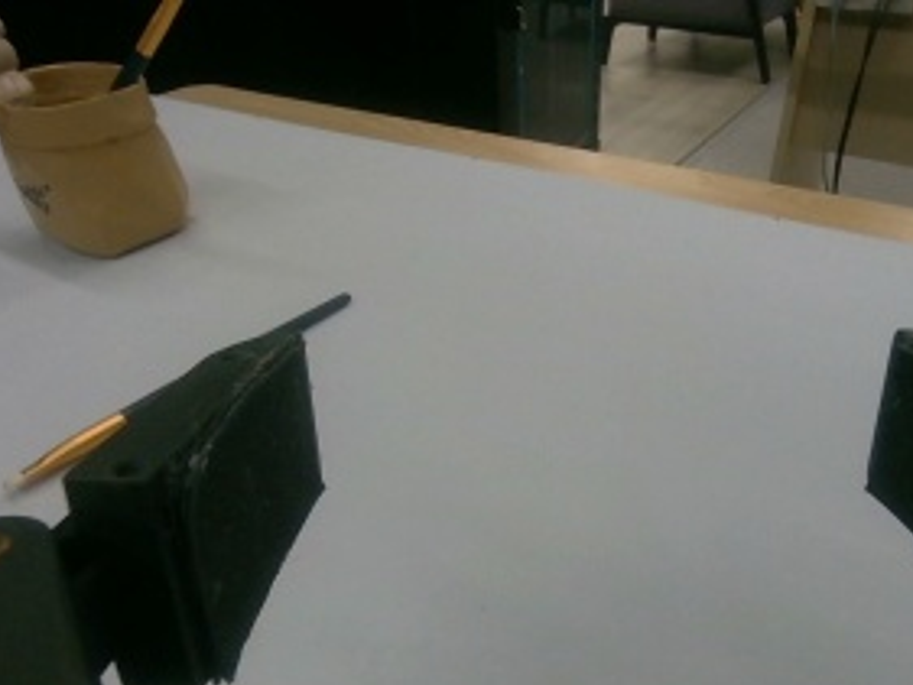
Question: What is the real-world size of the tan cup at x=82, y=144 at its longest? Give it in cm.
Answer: My estimate is 10.5 centimetres.

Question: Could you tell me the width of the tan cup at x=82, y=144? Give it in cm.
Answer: I'd put it at 7.3 centimetres.

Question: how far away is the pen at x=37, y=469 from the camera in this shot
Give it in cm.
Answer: Around 23.5 centimetres.

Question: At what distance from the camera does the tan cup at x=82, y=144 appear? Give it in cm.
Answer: Depth: 33.1 centimetres.

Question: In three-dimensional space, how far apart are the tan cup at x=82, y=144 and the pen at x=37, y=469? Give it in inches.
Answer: Estimated: 7.0 inches.

